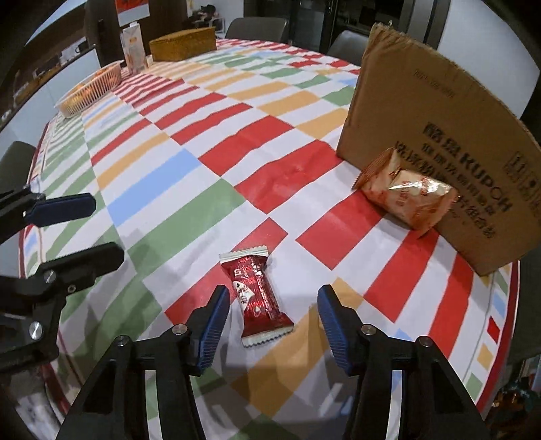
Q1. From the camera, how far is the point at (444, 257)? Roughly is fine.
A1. 16cm

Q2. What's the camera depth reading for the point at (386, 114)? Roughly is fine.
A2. 13cm

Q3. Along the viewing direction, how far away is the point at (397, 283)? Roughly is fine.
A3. 15cm

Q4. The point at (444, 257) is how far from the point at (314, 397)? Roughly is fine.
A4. 18cm

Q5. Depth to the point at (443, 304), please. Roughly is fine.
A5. 14cm

